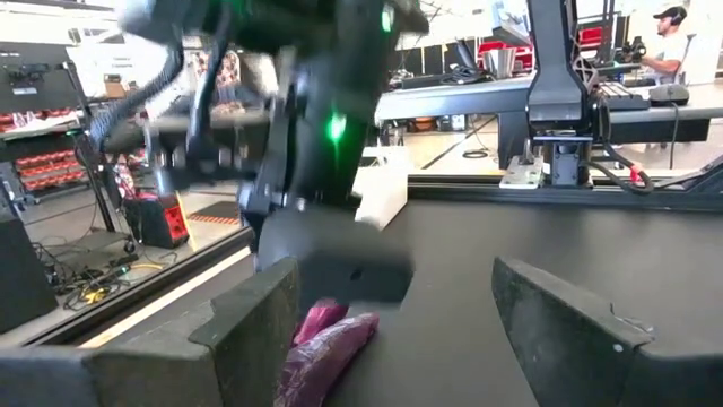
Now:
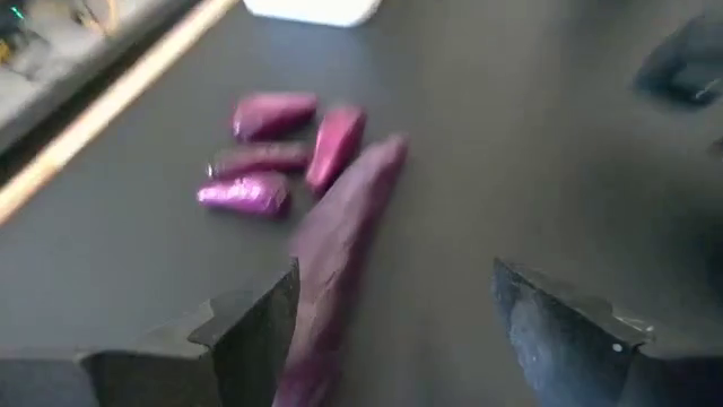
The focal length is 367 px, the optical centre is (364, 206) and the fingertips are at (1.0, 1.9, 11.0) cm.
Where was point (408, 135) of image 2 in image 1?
[378, 316]
